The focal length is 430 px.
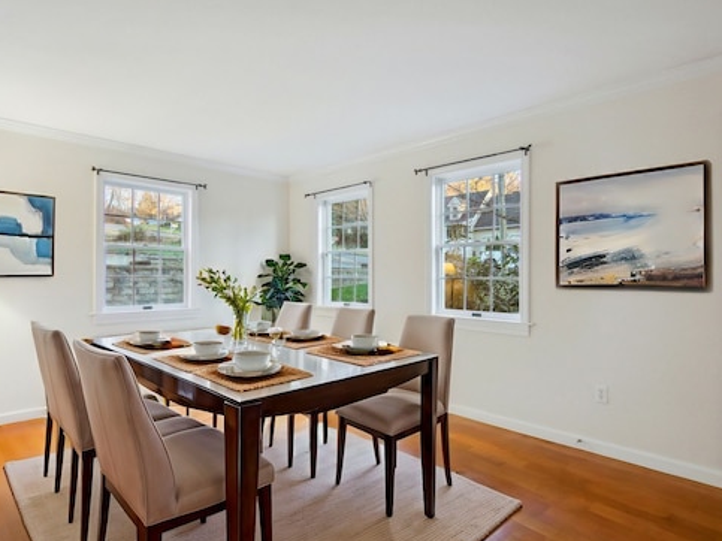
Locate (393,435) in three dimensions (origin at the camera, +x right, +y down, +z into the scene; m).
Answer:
(0.17, 0.86, 2.22)

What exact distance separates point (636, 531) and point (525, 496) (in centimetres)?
53

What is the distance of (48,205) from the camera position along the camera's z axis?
3.74 m

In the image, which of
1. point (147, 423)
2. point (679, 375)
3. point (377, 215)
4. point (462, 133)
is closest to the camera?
point (147, 423)

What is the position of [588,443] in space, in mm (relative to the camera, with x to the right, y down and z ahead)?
(1606, 1224, 3028)

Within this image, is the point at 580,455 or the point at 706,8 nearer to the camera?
the point at 706,8

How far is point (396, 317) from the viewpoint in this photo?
4.25m

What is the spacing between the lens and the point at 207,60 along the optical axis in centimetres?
259

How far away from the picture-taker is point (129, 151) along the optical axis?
4204 mm

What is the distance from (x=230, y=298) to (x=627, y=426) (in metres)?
2.69

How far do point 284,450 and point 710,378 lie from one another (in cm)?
275

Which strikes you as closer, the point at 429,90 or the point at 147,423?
the point at 147,423

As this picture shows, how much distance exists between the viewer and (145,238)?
173 inches

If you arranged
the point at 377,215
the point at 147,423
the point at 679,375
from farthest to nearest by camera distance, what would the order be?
the point at 377,215 → the point at 679,375 → the point at 147,423

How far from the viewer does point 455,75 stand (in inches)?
109

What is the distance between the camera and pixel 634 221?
2829 millimetres

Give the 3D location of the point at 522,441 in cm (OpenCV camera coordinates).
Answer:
(121, 128, 321)

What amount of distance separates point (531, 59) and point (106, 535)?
11.1 feet

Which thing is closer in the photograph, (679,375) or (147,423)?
(147,423)

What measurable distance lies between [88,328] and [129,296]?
45 centimetres

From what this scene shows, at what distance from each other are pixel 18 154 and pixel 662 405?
5.17 m

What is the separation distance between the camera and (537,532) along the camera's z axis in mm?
2062

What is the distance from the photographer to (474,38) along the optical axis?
7.66 feet
